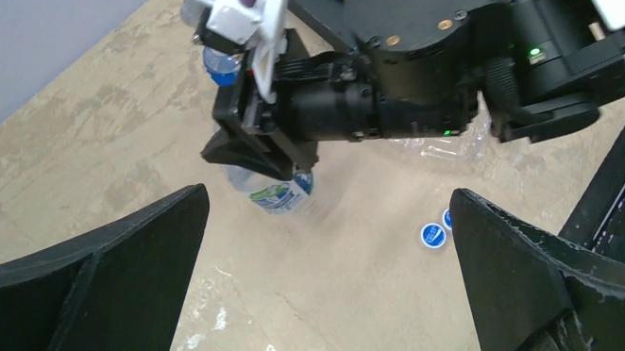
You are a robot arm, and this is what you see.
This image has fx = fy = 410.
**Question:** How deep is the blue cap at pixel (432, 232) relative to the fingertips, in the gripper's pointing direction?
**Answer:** Estimated 5.8 in.

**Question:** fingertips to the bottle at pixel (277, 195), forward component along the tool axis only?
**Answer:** 4.9 in forward.

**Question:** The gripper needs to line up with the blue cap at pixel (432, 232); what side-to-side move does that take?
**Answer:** Around 4.2 in right.

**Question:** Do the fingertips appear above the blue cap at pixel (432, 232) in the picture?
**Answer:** Yes.

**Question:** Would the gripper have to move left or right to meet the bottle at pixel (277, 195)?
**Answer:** Left, that's it.

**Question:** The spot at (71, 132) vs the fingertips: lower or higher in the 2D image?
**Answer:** In the 2D image, the spot at (71, 132) appears higher than the fingertips.

